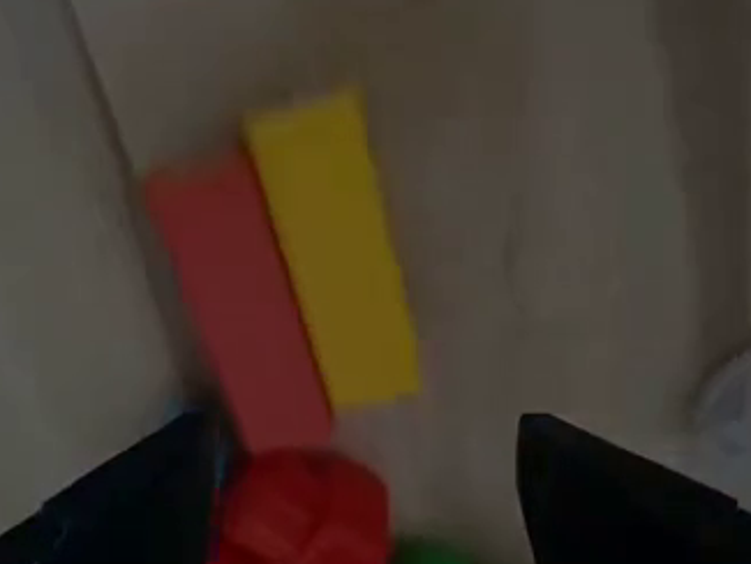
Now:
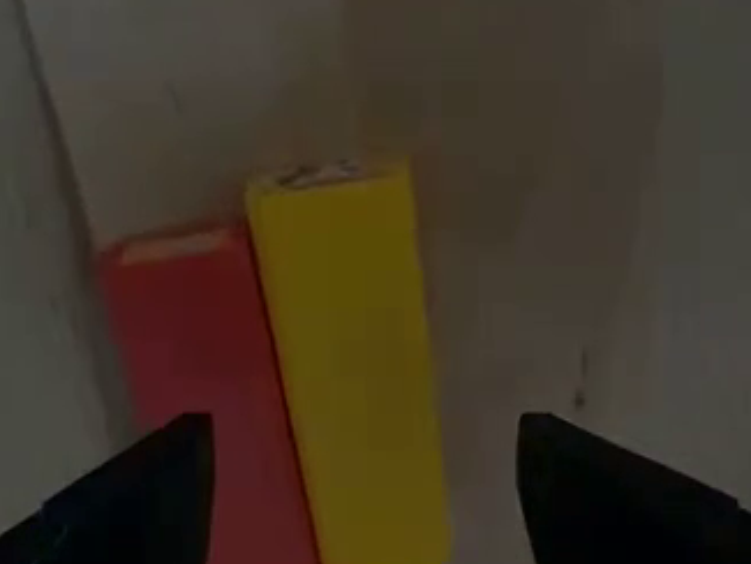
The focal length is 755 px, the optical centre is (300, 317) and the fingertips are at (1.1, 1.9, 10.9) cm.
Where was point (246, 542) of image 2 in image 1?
[269, 383]
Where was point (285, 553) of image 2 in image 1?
[299, 390]
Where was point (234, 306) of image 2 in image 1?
[244, 209]
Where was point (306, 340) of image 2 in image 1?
[299, 232]
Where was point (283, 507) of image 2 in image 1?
[294, 355]
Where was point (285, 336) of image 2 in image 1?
[283, 230]
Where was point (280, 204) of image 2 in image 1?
[270, 136]
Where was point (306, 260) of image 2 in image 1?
[292, 170]
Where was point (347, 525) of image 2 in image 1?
[343, 363]
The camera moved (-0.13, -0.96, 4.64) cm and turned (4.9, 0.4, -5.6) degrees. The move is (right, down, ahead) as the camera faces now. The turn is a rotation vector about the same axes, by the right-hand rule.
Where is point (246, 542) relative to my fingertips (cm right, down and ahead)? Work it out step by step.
In image 1: (269, 383)
Lens distortion: small
Without the rotation = (269, 383) rotated by (-4.9, -0.4, 5.6) degrees = (254, 445)
Shift in y = 445 − 542 = -97 px
Pixels from centre = 445 − 317 = 128 px
Depth = (focal length × move down − pixels from centre × move ahead) / shift = (755 × (-0.96) − 128 × 4.64) / (-97) = (-724.8 − 593.92) / (-97) = -1318.72 / (-97) = 13.6 cm
Right of the camera = (x − centre x) × depth / focal length = (246 − 300) × 13.6 / 755 = -1.0 cm
Down from the camera = (y − centre y) × depth / focal length = (542 − 317) × 13.6 / 755 = 4.1 cm
Offset = (right, down, depth) − fingertips = (-1.0, 4.1, 13.6) − (1.1, 1.9, 10.9) = (-2.1, 2.2, 2.7) cm
Would the fingertips close on that exact spot? no
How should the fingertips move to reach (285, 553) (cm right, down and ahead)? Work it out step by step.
In image 1: (299, 390)
Lens distortion: small
Without the rotation = (299, 390) rotated by (-4.9, -0.4, 5.6) degrees = (283, 455)
Shift in y = 455 − 553 = -98 px
Pixels from centre = 455 − 317 = 138 px
Depth = (focal length × move down − pixels from centre × move ahead) / shift = (755 × (-0.96) − 138 × 4.64) / (-98) = (-724.8 − 640.32) / (-98) = -1365.12 / (-98) = 13.9 cm
Right of the camera = (x − centre x) × depth / focal length = (285 − 300) × 13.9 / 755 = -0.3 cm
Down from the camera = (y − centre y) × depth / focal length = (553 − 317) × 13.9 / 755 = 4.3 cm
Offset = (right, down, depth) − fingertips = (-0.3, 4.3, 13.9) − (1.1, 1.9, 10.9) = (-1.4, 2.4, 3.0) cm
Would the fingertips close on that exact spot? no
